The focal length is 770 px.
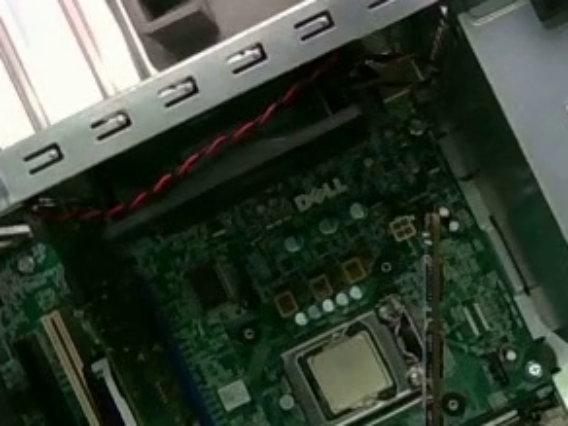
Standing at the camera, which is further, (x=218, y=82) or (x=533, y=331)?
(x=533, y=331)

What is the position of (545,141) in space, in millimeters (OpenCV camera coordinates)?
(81, -22, 230)

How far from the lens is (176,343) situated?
1.271 feet

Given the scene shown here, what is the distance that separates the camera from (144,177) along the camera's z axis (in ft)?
0.804

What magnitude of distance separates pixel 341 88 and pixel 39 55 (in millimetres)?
225

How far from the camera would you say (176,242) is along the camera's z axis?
0.389 meters

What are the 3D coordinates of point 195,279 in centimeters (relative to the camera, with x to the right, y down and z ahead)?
(-4.2, 3.2, 38.7)

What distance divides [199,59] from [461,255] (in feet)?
0.637

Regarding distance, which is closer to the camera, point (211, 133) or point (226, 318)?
point (211, 133)

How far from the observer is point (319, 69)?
23.8 centimetres

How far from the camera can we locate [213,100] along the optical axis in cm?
22.8

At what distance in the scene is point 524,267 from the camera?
0.371 meters

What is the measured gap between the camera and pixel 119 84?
406 millimetres

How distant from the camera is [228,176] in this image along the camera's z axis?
241 millimetres

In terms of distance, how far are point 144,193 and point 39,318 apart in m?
0.183

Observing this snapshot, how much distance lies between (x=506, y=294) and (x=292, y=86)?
188 millimetres

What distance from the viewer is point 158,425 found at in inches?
13.00

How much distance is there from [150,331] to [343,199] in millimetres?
110

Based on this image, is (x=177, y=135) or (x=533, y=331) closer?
(x=177, y=135)

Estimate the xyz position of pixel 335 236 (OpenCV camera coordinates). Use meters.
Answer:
(0.026, 0.011, 0.379)

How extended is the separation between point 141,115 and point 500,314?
0.218 metres
